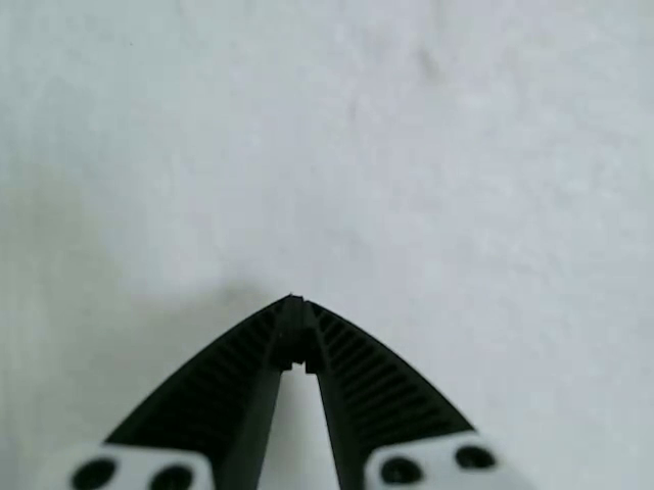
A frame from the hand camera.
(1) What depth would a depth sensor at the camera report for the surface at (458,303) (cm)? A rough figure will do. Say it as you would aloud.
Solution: Fourteen centimetres
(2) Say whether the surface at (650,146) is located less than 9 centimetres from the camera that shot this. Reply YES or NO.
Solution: NO
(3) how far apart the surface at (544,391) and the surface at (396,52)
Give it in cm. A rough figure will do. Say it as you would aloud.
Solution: Twelve centimetres
